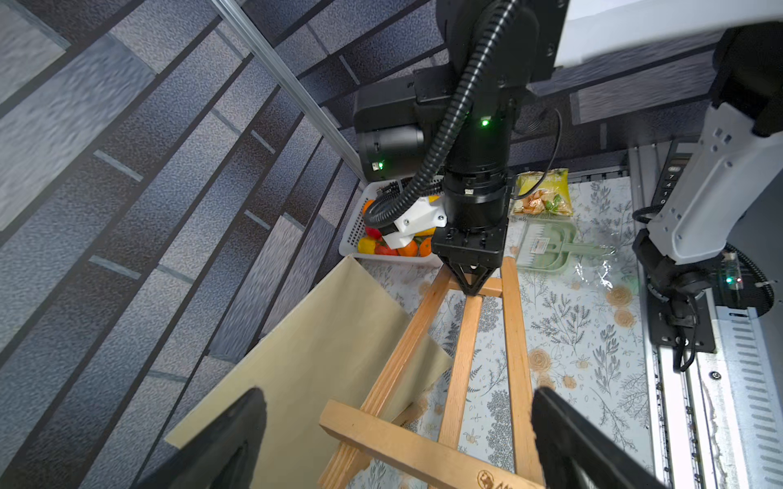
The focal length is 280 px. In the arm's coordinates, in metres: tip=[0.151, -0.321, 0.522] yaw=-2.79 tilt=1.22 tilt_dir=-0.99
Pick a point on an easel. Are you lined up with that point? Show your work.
Easel: at (463, 351)
Spot straight below the gripper: (521, 443)
Gap right in the image ≈ -0.045 m
Gap up in the image ≈ 0.085 m
Image right, in the arm's axes = (cos(yaw), sin(yaw)) = (cos(-2.79), sin(-2.79)) = (-0.939, -0.344)
Image up, in the arm's axes = (-sin(yaw), cos(yaw)) = (0.344, -0.939)
Move = gap right · image right + gap up · image up = -0.045 · (-0.939, -0.344) + 0.085 · (0.344, -0.939) = (0.071, -0.064) m
Goal = tip + move = (0.151, -0.321) + (0.071, -0.064) = (0.222, -0.385) m
Distance to move = √(0.071² + (-0.064)²) = 0.096 m
Lined up (within 0.02 m)? 0.096 ≥ 0.02, so no
